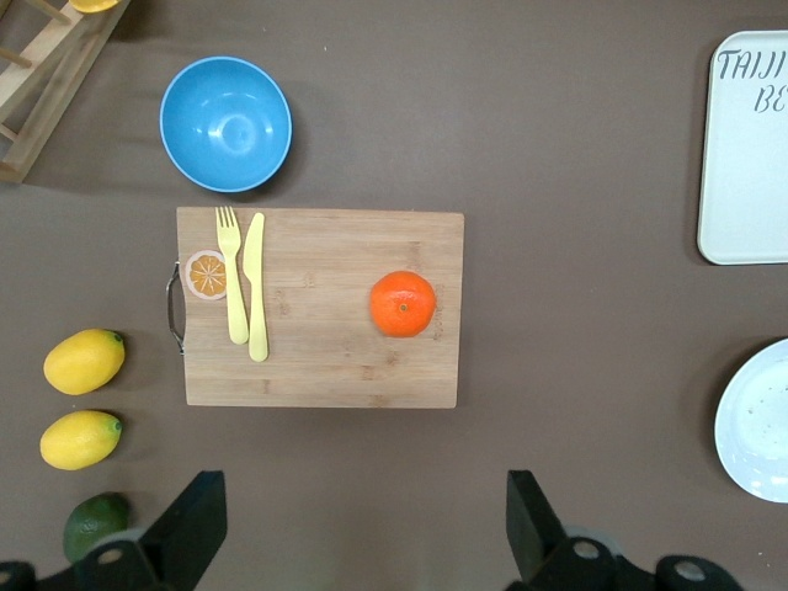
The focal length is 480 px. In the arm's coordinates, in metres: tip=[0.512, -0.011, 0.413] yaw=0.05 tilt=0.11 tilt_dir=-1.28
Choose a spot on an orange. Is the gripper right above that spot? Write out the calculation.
Orange: pixel (404, 303)
Spot straight below the gripper: (379, 295)
Error right in the picture ≈ 0.027 m
Error up in the picture ≈ -0.007 m
Picture right, in the arm's axes = (cos(yaw), sin(yaw)) = (cos(0.05), sin(0.05)) = (0.999, 0.050)
Picture up, in the arm's axes = (-sin(yaw), cos(yaw)) = (-0.050, 0.999)
Move = error right × picture right + error up × picture up = 0.027 × (0.999, 0.050) + (-0.007) × (-0.050, 0.999) = (0.027, -0.006) m
Goal = tip + move = (0.512, -0.011) + (0.027, -0.006) = (0.539, -0.017) m
Length of the move = √(0.027² + (-0.006)²) = 0.028 m
Lined up (within 0.02 m)? 0.028 ≥ 0.02, so no
